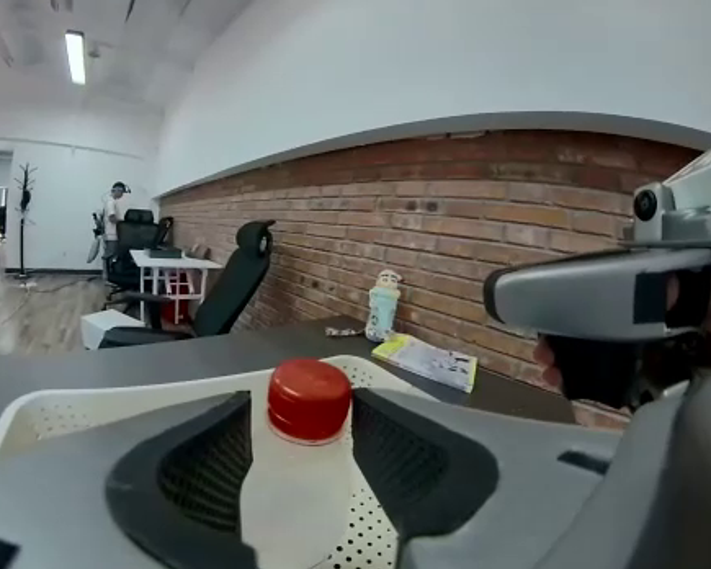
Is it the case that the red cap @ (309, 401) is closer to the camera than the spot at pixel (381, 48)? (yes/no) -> Yes.
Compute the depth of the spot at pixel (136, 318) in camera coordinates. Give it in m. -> 1.844 m.
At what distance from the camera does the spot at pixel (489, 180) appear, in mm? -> 680 mm.
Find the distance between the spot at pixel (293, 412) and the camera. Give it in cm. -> 8.6 cm.
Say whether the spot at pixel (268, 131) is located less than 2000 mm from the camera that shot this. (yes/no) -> Yes.
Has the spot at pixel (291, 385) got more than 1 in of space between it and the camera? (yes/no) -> Yes.
